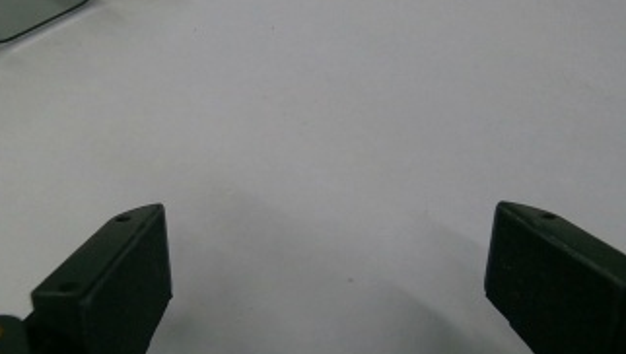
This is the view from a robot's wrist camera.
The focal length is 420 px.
Measured from the camera, point (543, 265) is 7.6 cm away.
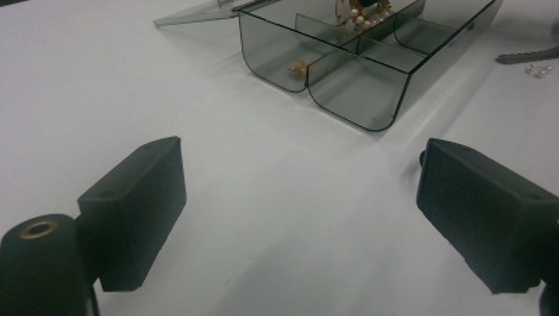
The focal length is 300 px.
Measured from the camera, the box seen at (348, 98) is 17.9 cm away.
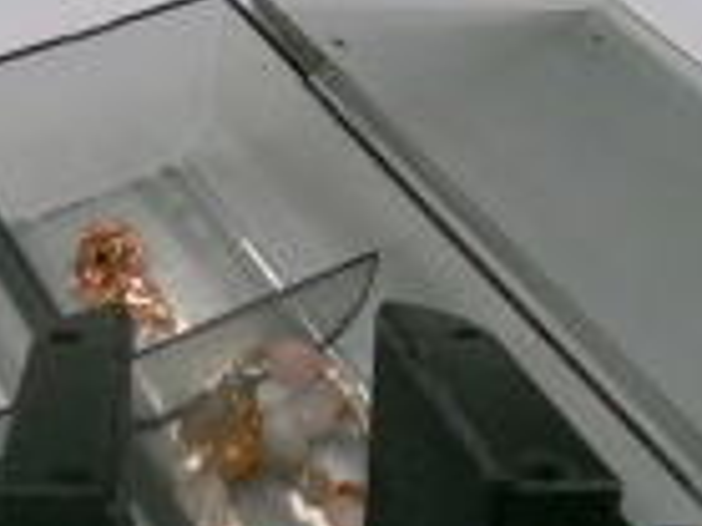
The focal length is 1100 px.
Measured from the camera, point (421, 397) is 8.9 cm away.
